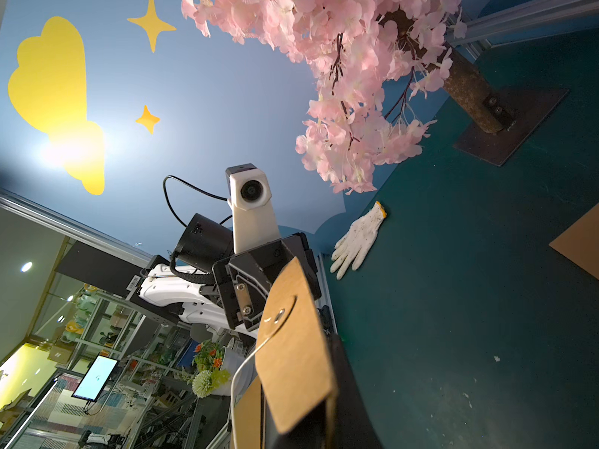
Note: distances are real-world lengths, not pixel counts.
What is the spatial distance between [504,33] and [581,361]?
0.633 metres

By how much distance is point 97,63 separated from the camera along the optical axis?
62.5 centimetres

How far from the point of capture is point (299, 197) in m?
0.810

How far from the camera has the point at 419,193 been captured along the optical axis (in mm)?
572

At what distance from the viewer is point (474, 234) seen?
0.403 metres

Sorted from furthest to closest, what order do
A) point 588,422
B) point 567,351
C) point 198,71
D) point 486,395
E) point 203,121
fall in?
1. point 203,121
2. point 198,71
3. point 486,395
4. point 567,351
5. point 588,422

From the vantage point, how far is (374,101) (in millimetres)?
289

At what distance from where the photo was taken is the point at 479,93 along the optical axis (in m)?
0.403

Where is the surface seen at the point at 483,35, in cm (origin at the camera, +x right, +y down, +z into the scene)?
(41.6, -39.6, 51.2)

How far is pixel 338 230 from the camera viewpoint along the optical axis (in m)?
0.865

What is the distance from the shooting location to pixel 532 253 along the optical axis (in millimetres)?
316

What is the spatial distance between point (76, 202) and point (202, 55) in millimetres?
538

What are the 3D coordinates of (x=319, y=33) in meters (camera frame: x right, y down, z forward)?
(0.028, -0.239, 0.324)

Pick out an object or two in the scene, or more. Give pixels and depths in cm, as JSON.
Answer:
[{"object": "dark base plate", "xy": [513, 124], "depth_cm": 42.3}]

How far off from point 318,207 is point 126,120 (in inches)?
22.38

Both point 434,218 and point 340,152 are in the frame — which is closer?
point 340,152

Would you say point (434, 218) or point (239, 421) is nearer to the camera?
point (434, 218)

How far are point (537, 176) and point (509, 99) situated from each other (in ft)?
0.655
